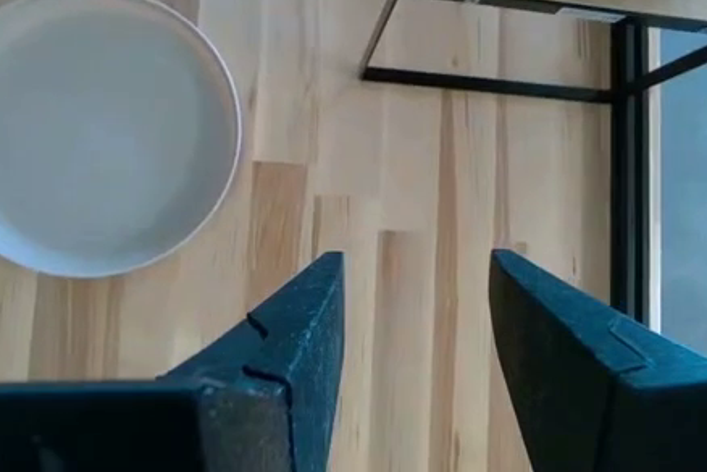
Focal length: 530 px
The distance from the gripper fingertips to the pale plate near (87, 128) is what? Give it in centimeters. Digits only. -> 31.6
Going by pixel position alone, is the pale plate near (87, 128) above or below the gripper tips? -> above
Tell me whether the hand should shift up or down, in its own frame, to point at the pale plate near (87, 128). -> down
